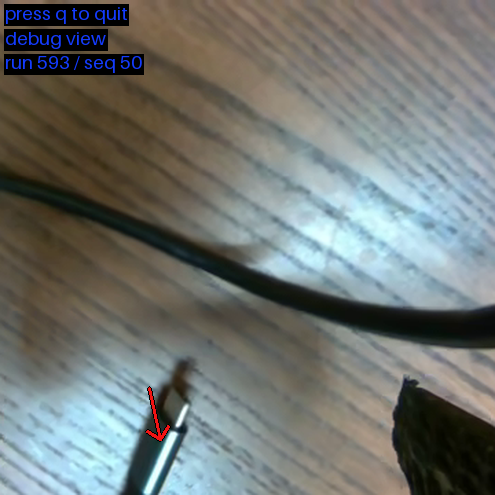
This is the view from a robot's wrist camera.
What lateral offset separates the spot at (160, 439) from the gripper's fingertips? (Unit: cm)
left: 0.6 centimetres
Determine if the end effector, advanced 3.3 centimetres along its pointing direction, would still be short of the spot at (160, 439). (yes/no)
no
